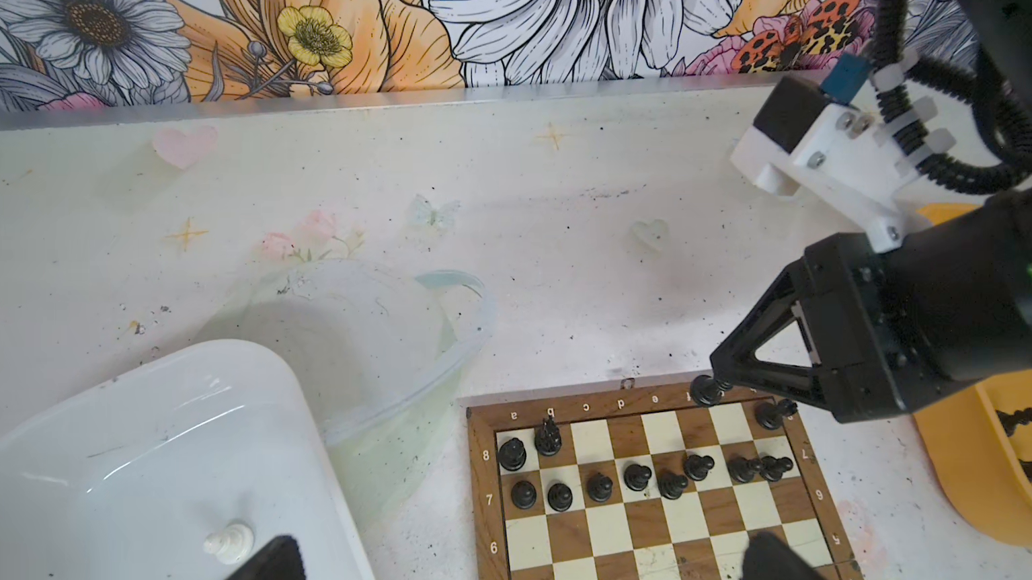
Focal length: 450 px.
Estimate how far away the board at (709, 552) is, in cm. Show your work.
Real size ~ 23.9 cm
Endpoints: (478, 570), (848, 542)
Apparent size = sqrt((848 - 478)**2 + (570 - 542)**2) = 371 px
Depth = focal length * real size / apparent size = 450 * 23.9 / 371 = 29.0 cm
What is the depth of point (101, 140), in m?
0.398
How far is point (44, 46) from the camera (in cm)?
38.9
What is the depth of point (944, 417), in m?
0.324
